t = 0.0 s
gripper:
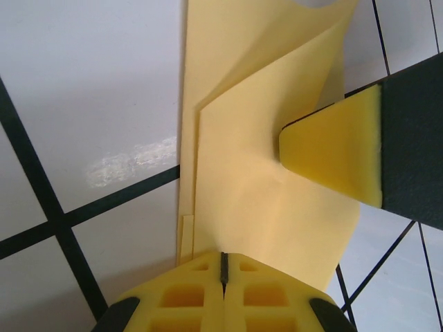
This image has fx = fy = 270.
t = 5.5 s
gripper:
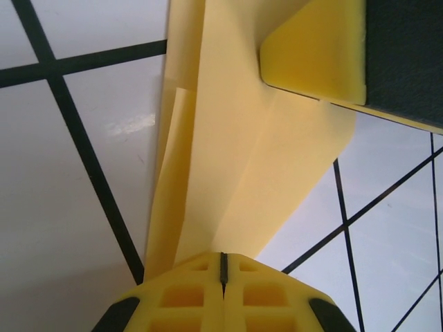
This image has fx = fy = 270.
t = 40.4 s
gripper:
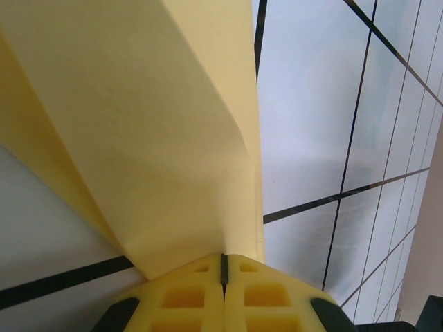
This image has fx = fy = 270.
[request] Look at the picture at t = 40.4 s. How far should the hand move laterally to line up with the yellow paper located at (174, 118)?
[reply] Left 1.3 cm.
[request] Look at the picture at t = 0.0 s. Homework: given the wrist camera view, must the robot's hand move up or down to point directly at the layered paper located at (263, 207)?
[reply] Up.
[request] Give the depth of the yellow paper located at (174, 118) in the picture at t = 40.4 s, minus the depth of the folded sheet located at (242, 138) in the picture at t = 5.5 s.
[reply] -2.8 cm.
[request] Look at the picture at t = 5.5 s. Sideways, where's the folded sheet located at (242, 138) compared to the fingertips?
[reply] Right 0.7 cm.
